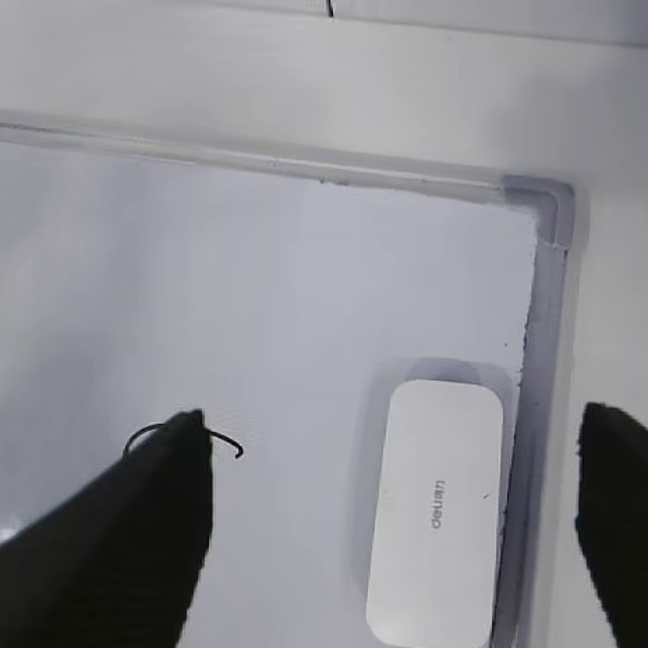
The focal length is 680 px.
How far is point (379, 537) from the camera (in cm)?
35.3
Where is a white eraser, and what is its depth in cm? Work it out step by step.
Location: (432, 563)
Endpoints: (377, 510), (496, 522)
Apparent size = sqrt((496 - 377)**2 + (522 - 510)**2) = 120 px
True size ~ 6.1 cm
Distance = focal length * true size / apparent size = 680 * 6.1 / 120 = 34.6 cm
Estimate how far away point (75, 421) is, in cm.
40.3
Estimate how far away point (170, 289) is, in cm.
42.7
